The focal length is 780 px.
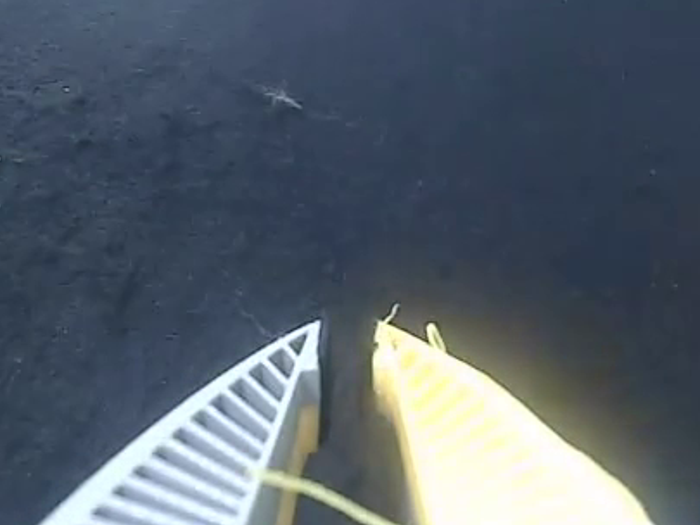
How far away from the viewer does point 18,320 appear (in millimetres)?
221

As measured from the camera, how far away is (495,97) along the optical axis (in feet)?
0.975

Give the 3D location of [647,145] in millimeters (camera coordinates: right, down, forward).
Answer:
(113, -44, 291)

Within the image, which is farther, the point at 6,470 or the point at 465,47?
the point at 465,47

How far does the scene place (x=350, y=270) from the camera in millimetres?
242

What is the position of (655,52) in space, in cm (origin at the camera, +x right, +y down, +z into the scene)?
(13.2, -9.1, 32.7)

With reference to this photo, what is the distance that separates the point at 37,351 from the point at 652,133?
226 mm

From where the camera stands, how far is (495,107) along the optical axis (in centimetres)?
29.3

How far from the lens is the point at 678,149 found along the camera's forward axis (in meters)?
0.292

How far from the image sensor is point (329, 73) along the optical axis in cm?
29.4

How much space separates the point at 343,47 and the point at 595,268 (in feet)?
0.428

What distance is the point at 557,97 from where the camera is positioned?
0.301 m

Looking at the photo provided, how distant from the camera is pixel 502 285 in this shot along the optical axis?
0.244m

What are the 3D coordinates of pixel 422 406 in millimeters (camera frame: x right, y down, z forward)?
(10, 20, 113)

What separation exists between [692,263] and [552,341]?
2.51 inches

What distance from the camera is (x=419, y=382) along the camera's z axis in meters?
0.119

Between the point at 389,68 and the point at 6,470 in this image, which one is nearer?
the point at 6,470

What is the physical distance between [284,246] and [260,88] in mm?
72

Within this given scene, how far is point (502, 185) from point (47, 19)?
178mm

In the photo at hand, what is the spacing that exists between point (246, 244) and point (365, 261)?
3.7cm
